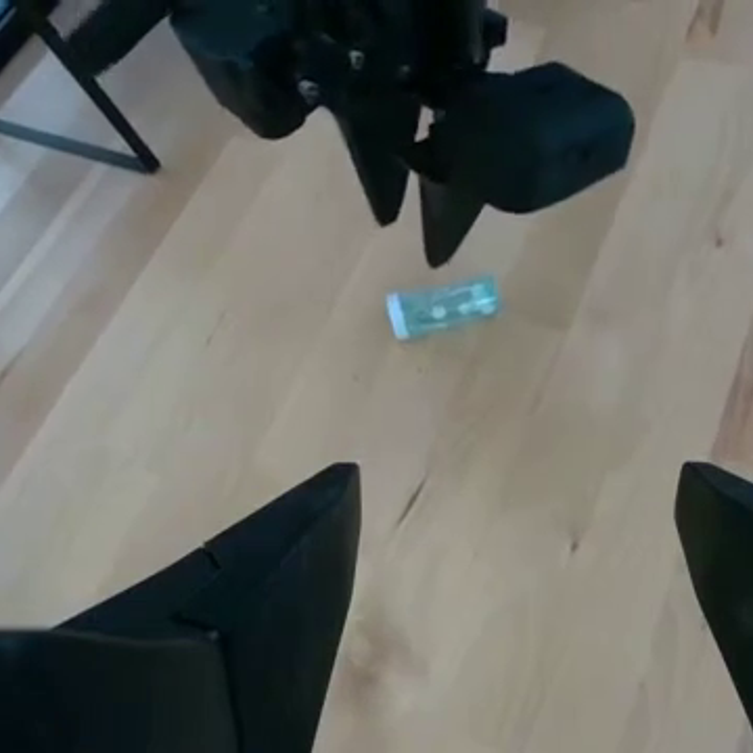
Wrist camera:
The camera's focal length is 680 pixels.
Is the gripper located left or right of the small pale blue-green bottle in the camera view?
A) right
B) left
A
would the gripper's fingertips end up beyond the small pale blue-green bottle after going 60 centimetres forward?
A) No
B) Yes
B
